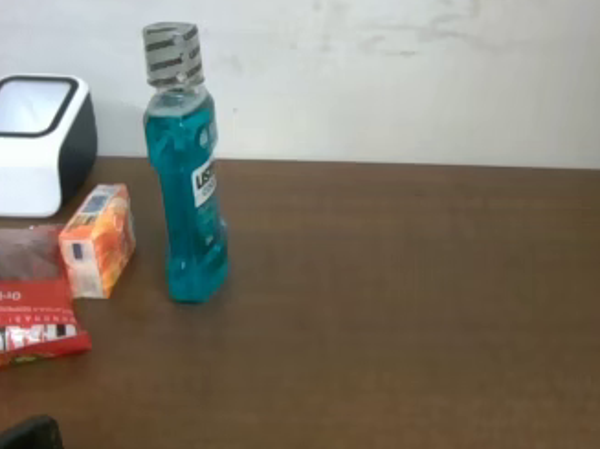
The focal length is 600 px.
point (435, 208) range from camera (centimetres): 53.7
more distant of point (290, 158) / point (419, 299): point (290, 158)
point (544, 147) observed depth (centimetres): 61.6
